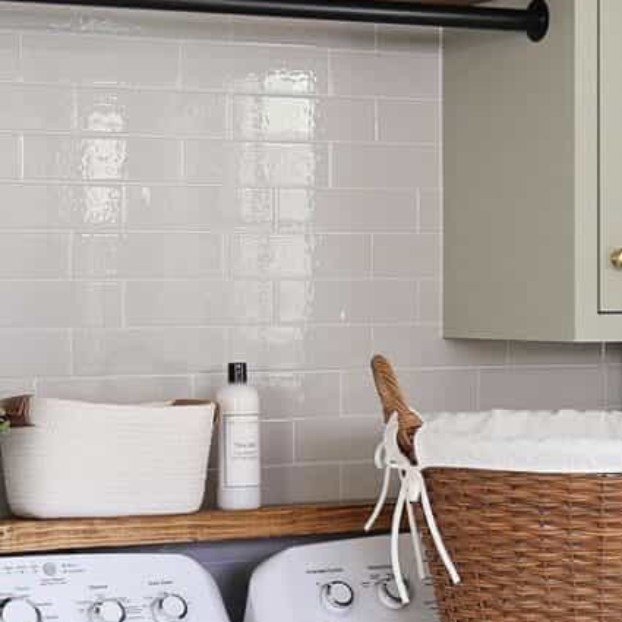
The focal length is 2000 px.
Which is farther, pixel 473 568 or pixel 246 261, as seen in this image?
pixel 246 261

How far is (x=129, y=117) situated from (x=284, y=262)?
333mm

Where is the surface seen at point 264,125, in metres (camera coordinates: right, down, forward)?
(-0.07, -0.29, 3.08)

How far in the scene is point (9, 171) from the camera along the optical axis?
2.91 m

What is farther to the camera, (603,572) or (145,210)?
(145,210)

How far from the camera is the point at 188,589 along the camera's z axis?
280 centimetres

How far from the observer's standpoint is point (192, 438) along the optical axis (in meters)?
2.83

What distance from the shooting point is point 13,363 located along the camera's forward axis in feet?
9.56

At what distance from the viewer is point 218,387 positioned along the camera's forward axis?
3.05 m

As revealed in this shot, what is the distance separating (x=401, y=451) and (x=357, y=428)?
0.56m

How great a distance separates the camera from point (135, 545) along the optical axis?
111 inches

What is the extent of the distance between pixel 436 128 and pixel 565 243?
409mm

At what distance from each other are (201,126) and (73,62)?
0.72 feet

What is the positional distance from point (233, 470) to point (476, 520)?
0.51m

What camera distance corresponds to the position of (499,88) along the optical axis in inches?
120

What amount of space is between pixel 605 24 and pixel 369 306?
596 mm

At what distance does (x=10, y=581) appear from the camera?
106 inches

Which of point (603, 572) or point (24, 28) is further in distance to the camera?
point (24, 28)

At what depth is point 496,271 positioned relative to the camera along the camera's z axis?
307 centimetres

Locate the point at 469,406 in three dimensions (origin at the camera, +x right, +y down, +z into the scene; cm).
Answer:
(26, 15, 324)

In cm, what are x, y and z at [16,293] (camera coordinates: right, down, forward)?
(-43, -3, 292)
